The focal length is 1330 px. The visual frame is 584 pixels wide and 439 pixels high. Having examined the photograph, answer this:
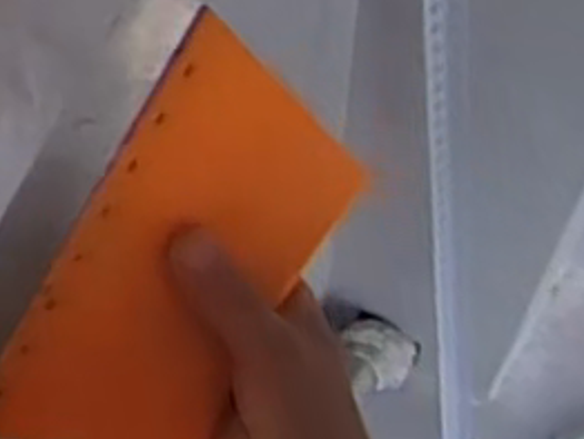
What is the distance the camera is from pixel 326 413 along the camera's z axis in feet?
1.599

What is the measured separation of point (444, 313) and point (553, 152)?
0.647ft

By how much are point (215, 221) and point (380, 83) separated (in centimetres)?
63.8

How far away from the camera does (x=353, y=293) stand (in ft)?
4.993

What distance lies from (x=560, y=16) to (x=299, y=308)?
0.491 meters

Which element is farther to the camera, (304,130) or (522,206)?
(522,206)

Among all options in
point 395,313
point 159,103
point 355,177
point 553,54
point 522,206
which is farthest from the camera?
point 395,313

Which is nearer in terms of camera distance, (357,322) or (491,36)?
(491,36)

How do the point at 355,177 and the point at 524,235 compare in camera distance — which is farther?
the point at 524,235

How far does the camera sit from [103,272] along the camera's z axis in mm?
443

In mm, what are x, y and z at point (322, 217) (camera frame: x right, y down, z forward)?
(11, -1, 482)

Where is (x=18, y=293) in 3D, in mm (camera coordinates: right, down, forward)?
(-89, 24, 431)

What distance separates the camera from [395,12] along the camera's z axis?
3.286 ft

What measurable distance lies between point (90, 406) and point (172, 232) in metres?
0.067

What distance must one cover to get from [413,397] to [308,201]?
3.483 ft

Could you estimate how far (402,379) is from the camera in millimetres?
1508

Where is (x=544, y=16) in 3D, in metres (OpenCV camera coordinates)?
(0.172, -0.138, 0.913)

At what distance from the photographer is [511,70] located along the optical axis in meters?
0.972

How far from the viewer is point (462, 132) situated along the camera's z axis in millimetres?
980

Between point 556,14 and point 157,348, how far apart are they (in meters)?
0.533

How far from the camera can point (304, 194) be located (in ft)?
1.549

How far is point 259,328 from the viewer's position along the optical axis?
464 mm

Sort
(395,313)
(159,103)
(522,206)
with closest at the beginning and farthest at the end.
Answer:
(159,103)
(522,206)
(395,313)
